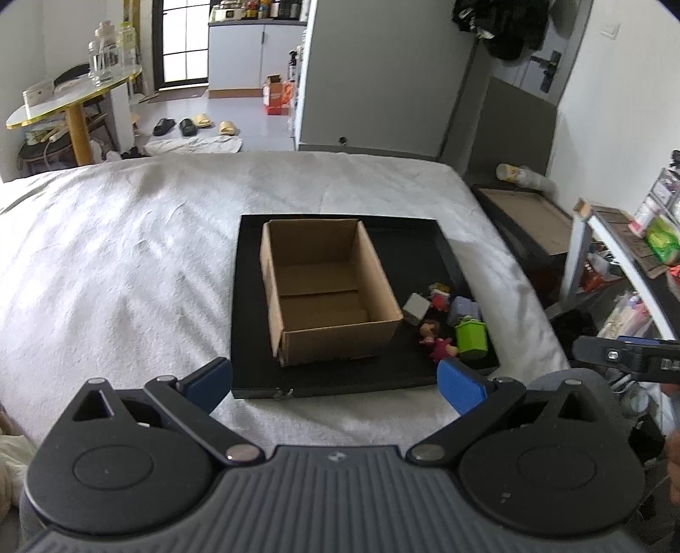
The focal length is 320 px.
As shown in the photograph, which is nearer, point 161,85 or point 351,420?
point 351,420

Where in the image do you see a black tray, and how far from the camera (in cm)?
[417, 247], 60.2 cm

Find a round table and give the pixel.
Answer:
(72, 98)

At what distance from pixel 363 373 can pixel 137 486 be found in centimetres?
38.8

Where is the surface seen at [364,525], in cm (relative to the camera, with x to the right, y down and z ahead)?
(0.5, 3.9, 4.1)

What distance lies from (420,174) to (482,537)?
88.0cm

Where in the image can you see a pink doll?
(442, 352)

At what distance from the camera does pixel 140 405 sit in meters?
0.08

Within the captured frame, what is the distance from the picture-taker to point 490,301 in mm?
529

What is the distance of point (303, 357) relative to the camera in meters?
0.38

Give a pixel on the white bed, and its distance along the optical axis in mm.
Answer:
(128, 255), 497 mm

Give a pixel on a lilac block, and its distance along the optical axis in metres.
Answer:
(466, 307), 0.474 metres

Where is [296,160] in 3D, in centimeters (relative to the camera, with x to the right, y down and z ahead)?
(-10.5, -32.6, 78.2)

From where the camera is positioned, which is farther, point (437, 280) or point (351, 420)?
point (437, 280)

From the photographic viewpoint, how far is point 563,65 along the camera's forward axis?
2.450 ft

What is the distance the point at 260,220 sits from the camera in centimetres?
56.0

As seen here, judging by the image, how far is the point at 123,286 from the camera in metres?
0.45

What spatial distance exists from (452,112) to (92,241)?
6.104 ft

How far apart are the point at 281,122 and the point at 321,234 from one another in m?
1.90

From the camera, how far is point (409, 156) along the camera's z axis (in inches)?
70.85

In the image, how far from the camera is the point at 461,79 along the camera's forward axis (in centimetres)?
142.7

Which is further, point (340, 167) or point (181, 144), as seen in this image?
point (181, 144)

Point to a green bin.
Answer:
(471, 339)
